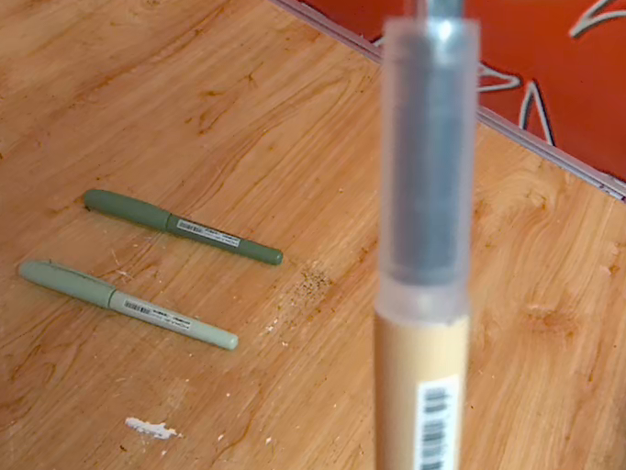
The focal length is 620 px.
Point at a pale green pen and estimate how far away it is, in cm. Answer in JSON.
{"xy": [72, 283], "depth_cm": 38.1}
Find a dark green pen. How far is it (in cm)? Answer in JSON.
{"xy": [108, 203], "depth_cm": 42.2}
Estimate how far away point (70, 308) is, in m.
0.382
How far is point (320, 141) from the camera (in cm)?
51.4
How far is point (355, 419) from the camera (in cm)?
38.4
